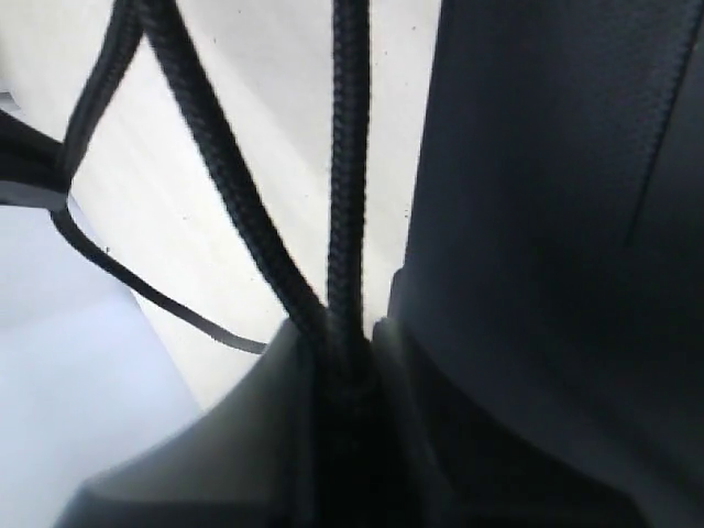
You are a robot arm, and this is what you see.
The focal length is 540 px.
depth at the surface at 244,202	93 millimetres
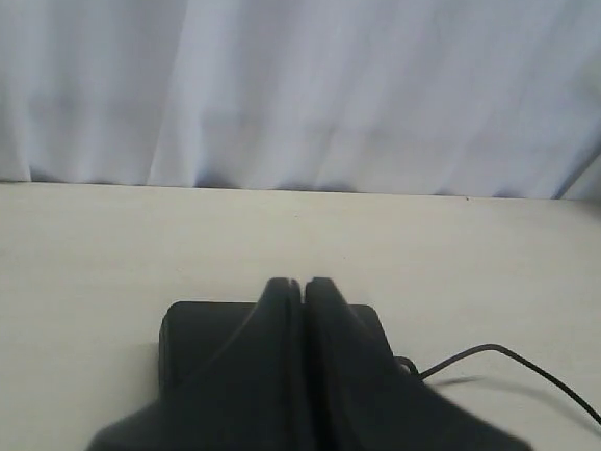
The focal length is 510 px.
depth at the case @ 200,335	443 millimetres
